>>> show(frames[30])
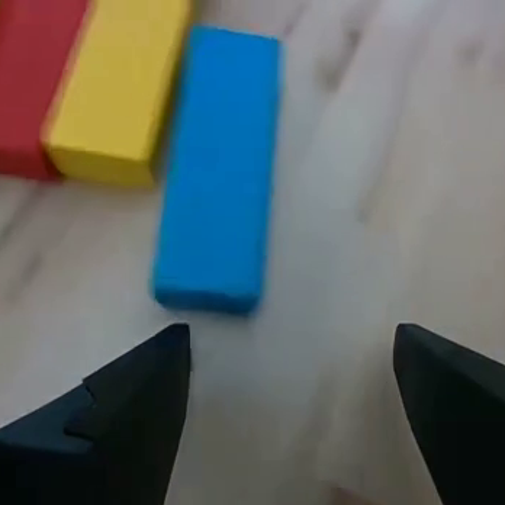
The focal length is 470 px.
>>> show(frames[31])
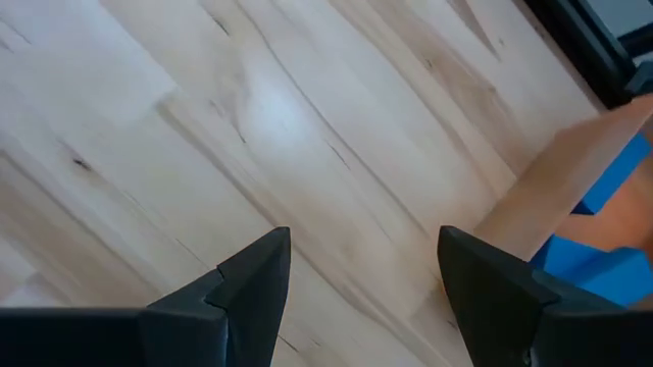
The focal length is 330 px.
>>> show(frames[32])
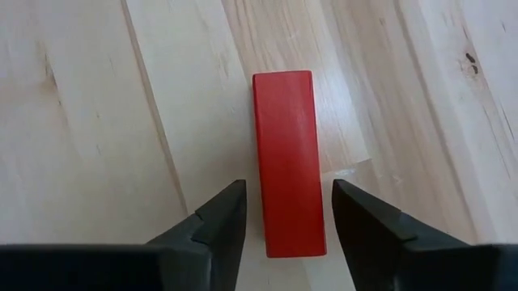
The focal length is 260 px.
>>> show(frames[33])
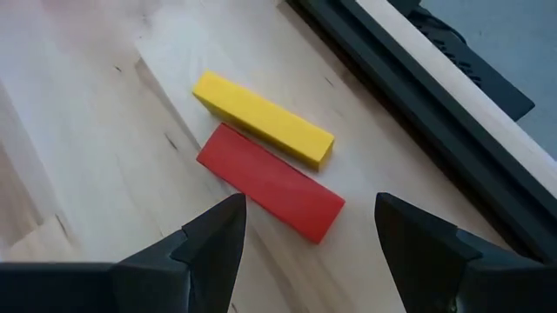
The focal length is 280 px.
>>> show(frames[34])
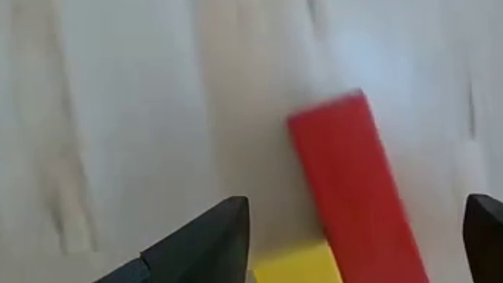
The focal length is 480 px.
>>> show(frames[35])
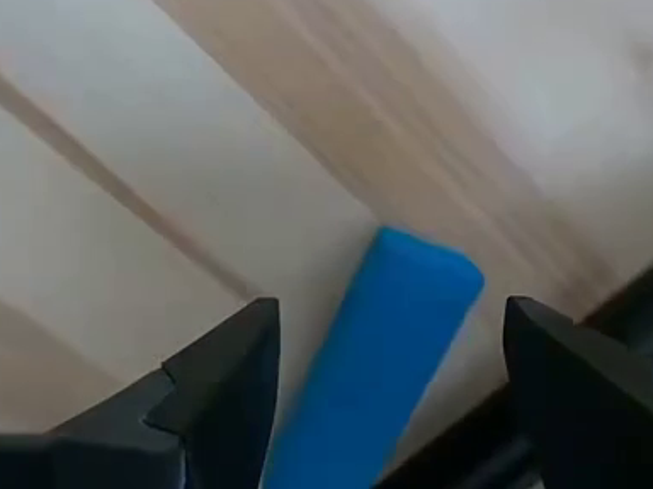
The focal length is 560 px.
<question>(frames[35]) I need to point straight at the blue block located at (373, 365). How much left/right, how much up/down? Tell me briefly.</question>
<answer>Slide 0 mm left and 31 mm down.</answer>
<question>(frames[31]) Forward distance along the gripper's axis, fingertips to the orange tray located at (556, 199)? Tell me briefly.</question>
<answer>85 mm or so.</answer>
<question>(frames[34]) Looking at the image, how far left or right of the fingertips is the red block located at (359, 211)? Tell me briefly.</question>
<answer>Best guess: 4 mm right.</answer>
